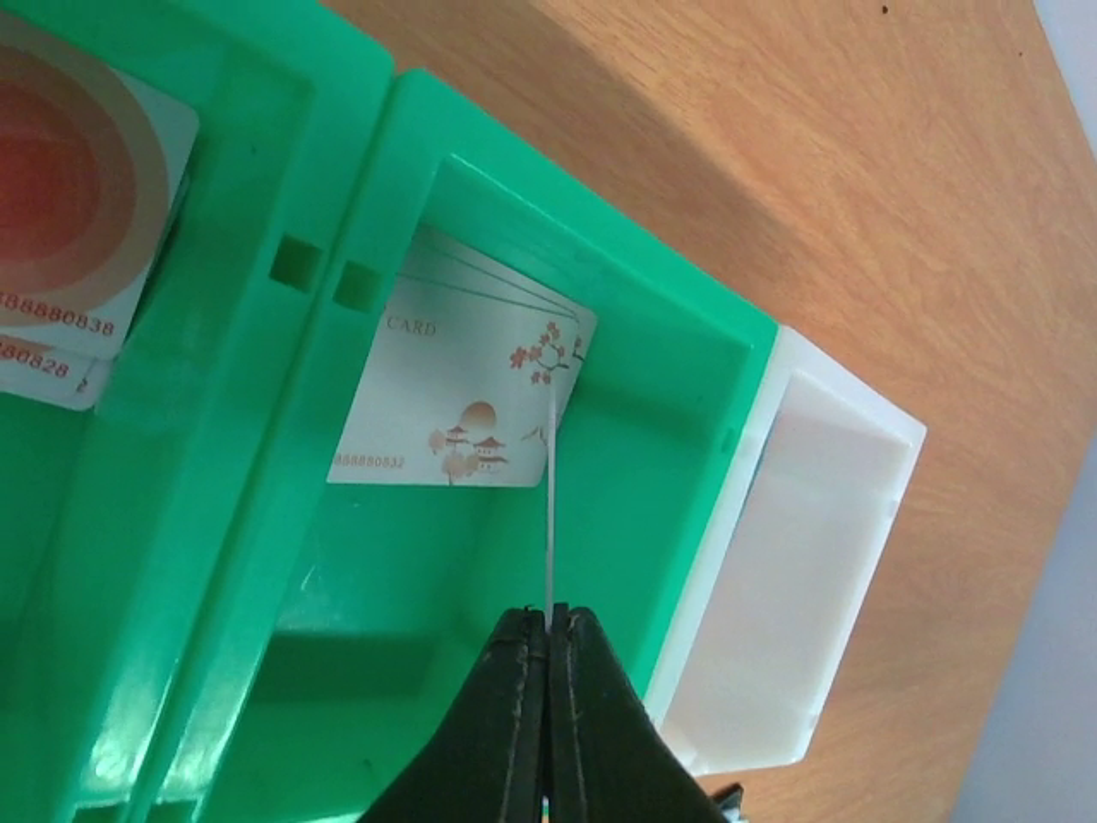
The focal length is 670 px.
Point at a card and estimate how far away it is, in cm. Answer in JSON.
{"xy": [96, 144], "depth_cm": 12.5}
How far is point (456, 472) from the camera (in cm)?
19.2
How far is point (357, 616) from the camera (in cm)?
20.8
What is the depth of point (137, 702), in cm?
10.0
